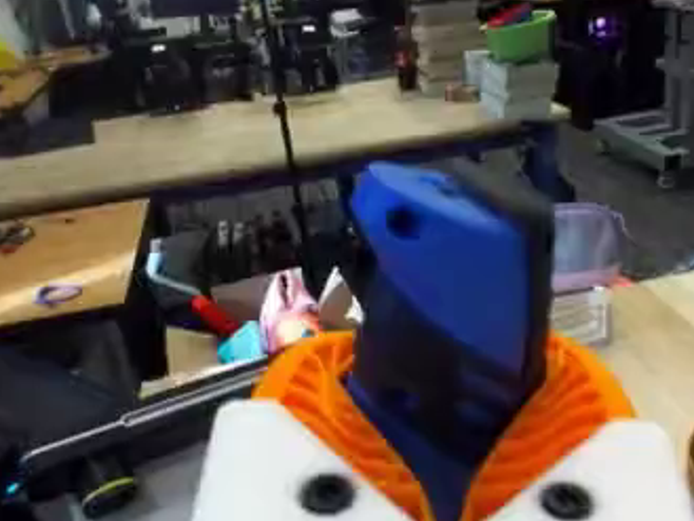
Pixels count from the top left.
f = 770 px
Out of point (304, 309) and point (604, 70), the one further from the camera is point (604, 70).
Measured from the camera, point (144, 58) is three hundred twenty centimetres away.
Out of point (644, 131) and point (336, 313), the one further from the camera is point (644, 131).
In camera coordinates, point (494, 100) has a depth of two hundred eighteen centimetres.
